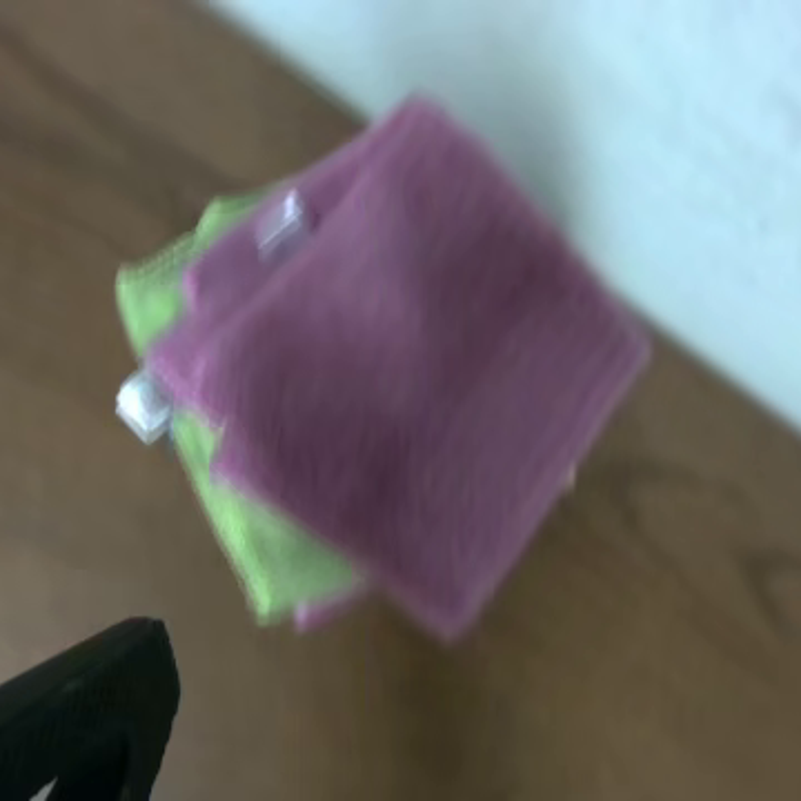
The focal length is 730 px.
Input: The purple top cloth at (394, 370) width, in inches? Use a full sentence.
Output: To fit around the purple top cloth at (394, 370), the fingers should spread 6.0 inches.
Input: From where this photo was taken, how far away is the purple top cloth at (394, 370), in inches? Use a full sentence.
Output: The purple top cloth at (394, 370) has a depth from the camera of 9.9 inches.
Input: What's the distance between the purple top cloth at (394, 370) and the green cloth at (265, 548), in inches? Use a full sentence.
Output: The segment joining the purple top cloth at (394, 370) and the green cloth at (265, 548) has a length of 3.3 inches.
